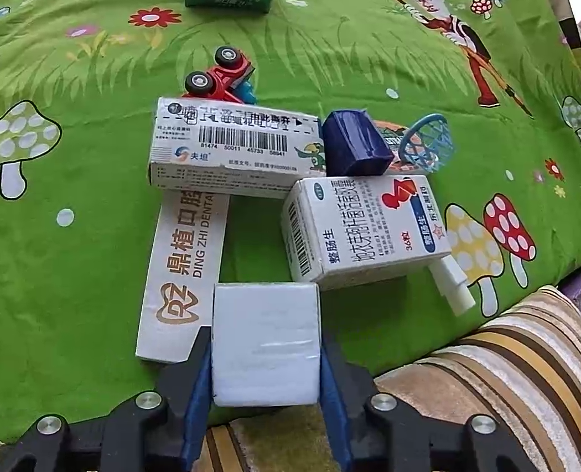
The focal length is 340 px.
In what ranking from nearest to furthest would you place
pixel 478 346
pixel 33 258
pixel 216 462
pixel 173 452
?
pixel 173 452 < pixel 216 462 < pixel 33 258 < pixel 478 346

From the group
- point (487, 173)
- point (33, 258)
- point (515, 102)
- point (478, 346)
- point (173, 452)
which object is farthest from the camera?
point (515, 102)

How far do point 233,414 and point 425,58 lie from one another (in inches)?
12.80

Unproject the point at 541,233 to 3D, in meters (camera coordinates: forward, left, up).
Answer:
(0.233, -0.214, 0.004)

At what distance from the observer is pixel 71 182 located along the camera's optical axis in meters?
0.147

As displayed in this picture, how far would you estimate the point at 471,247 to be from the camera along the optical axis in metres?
0.202

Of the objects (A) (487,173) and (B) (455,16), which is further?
(B) (455,16)

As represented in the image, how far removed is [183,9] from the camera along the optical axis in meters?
0.219

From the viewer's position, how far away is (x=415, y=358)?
0.166m

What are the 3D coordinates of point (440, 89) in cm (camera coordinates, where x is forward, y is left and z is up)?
(26.0, -13.3, 12.8)

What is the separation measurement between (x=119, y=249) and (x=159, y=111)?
0.215 ft

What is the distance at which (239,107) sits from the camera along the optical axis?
13.8cm

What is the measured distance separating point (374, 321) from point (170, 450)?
0.124 meters

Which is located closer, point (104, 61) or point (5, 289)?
point (5, 289)

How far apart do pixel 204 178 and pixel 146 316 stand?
0.060m

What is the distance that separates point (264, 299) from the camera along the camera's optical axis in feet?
0.357

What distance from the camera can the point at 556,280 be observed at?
225 millimetres

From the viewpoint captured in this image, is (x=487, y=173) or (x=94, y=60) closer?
(x=94, y=60)

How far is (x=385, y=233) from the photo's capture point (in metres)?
0.137

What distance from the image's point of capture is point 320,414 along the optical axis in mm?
123

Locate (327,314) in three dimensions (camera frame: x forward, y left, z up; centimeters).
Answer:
(16.0, -1.8, -3.7)

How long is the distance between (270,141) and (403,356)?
124 millimetres

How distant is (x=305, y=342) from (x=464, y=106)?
0.264 metres
